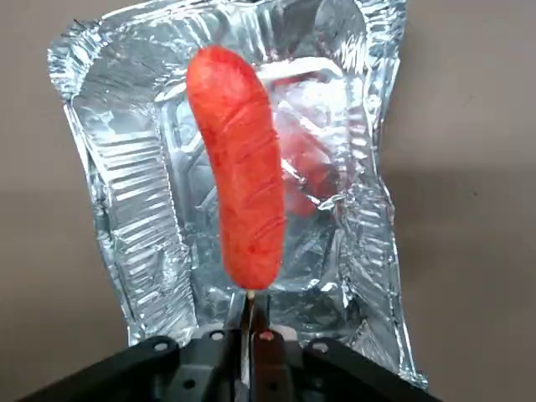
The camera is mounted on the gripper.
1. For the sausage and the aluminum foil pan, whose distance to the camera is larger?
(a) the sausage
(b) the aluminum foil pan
b
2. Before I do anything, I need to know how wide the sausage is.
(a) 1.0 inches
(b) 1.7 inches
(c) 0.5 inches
a
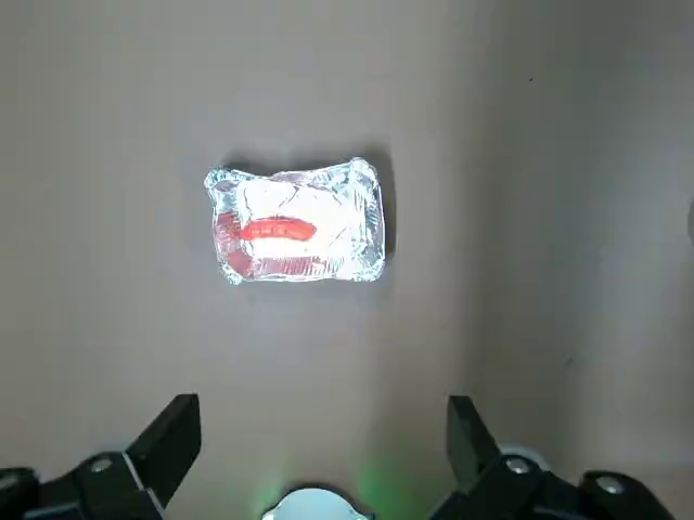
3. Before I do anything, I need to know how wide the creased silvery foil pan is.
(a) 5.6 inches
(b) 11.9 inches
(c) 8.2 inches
a
